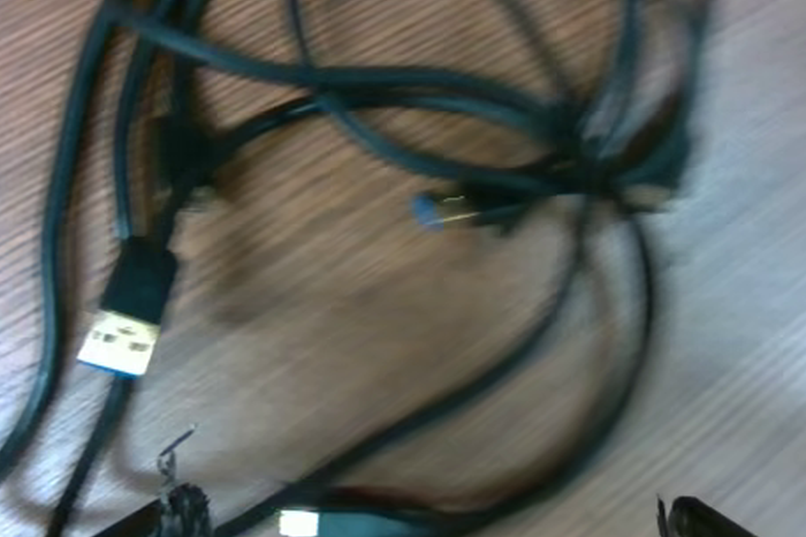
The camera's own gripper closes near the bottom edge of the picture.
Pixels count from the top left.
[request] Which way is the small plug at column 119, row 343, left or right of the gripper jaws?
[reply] Left for the small plug at column 119, row 343.
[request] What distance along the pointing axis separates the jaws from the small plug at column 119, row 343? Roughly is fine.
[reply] 4 cm ahead.
